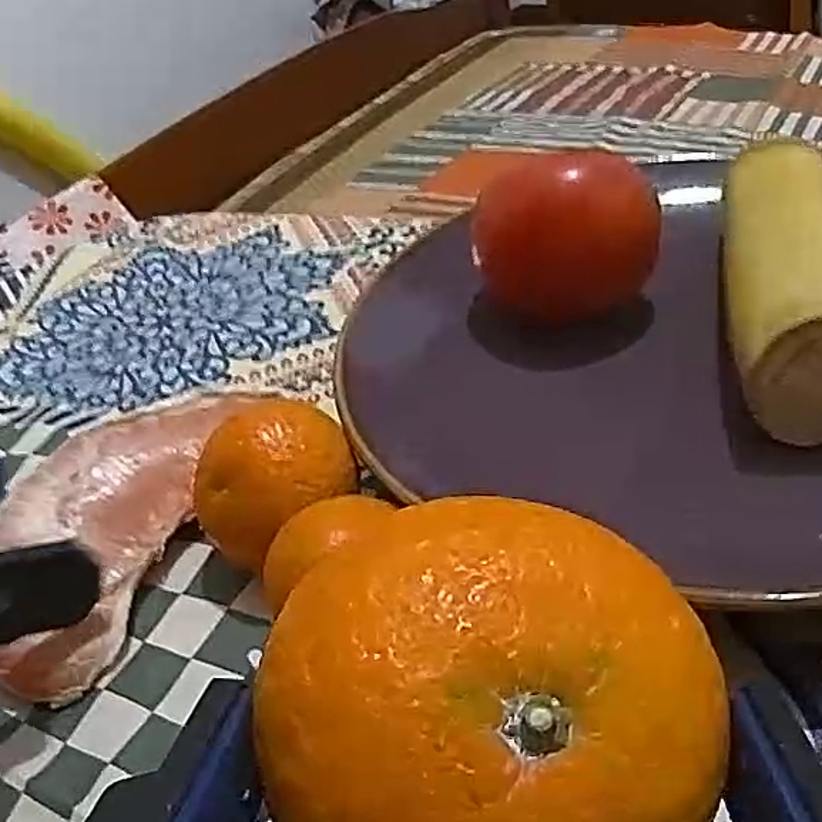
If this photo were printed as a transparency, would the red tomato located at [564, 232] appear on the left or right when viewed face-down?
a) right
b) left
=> b)
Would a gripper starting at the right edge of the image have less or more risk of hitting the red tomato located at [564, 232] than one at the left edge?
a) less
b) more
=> b)
